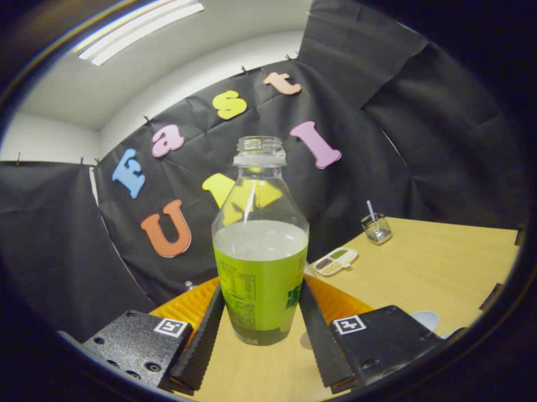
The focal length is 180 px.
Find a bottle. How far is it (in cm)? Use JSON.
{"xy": [260, 225], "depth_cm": 9.9}
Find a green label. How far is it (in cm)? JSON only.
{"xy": [260, 283], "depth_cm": 9.7}
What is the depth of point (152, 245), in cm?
88.7
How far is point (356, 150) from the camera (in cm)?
79.1
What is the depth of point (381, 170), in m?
0.77
